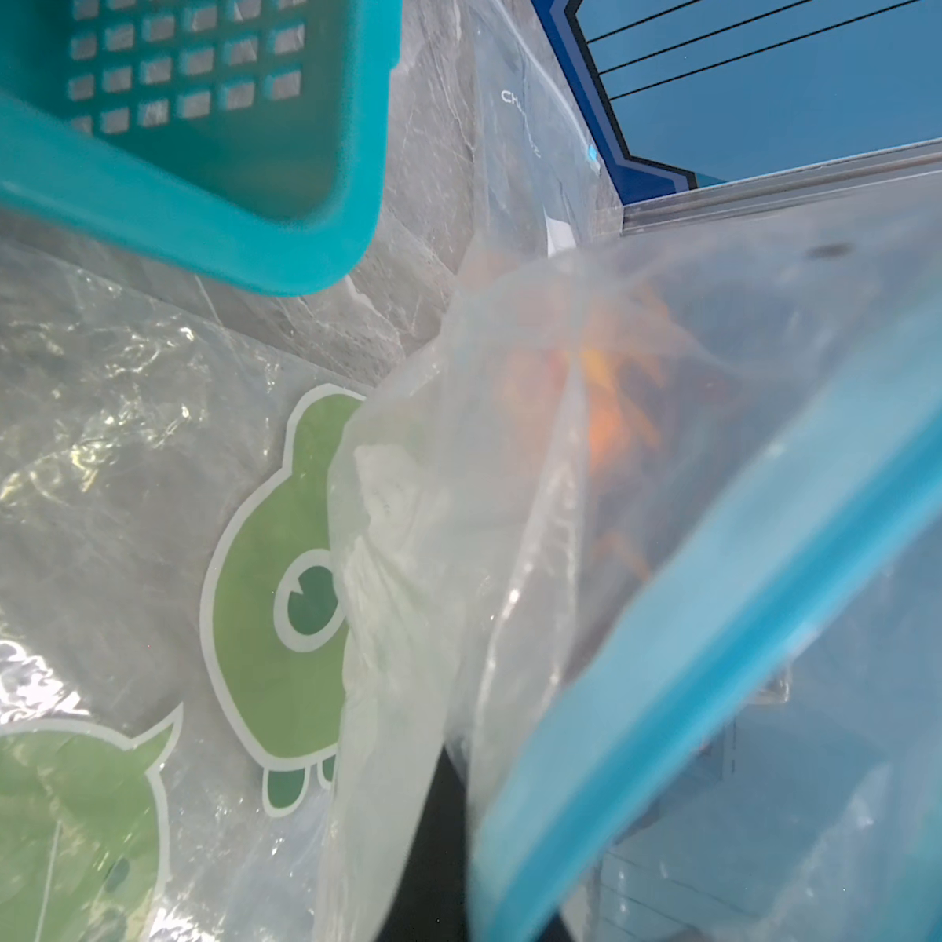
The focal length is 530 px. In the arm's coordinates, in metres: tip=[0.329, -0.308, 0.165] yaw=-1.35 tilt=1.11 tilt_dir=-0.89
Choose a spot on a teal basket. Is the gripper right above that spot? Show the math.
Teal basket: pixel (185, 129)
Going straight down, the gripper lands at: (68, 619)
Gap right in the picture ≈ 0.005 m
Gap up in the picture ≈ 0.128 m
Picture right, in the arm's axes = (cos(yaw), sin(yaw)) = (cos(-1.35), sin(-1.35)) = (0.219, -0.976)
Picture up, in the arm's axes = (-sin(yaw), cos(yaw)) = (0.976, 0.219)
Move = gap right * picture right + gap up * picture up = 0.005 * (0.219, -0.976) + 0.128 * (0.976, 0.219) = (0.126, 0.023) m
Goal = tip + move = (0.329, -0.308) + (0.126, 0.023) = (0.455, -0.285) m
Distance to move = sqrt(0.126^2 + 0.023^2) = 0.128 m
Lined up (within 0.02 m)? 0.128 >= 0.02, so no
